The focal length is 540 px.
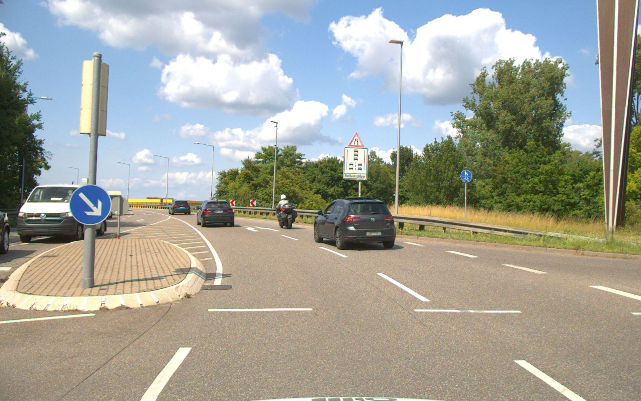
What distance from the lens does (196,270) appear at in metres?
10.3

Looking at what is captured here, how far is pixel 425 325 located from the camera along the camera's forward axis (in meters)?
6.60

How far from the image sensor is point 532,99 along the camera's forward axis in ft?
243

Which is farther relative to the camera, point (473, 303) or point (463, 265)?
point (463, 265)

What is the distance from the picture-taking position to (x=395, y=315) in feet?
23.7

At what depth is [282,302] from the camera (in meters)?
7.90

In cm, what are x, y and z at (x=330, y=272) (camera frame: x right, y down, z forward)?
(10, 148, 1117)

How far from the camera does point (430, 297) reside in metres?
8.43

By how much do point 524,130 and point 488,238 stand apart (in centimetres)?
6499

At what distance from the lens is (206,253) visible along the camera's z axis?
15163mm

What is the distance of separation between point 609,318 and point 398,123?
18.4 meters

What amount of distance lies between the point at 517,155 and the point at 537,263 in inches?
2222

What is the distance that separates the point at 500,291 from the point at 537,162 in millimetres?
59524

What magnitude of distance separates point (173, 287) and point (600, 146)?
82.3 ft

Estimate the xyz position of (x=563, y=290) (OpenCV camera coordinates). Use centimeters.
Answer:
(404, 150, 914)

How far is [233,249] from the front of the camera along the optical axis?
16.2m

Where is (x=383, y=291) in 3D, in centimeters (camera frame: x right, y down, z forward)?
(98, 152, 911)

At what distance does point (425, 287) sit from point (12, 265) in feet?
30.9

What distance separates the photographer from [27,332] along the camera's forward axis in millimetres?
6036

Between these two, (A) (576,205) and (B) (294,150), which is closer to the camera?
(A) (576,205)

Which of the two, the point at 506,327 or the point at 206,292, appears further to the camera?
the point at 206,292

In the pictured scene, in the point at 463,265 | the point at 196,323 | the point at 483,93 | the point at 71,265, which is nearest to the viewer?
the point at 196,323

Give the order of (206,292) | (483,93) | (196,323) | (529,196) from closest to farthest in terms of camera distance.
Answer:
(196,323) → (206,292) → (529,196) → (483,93)
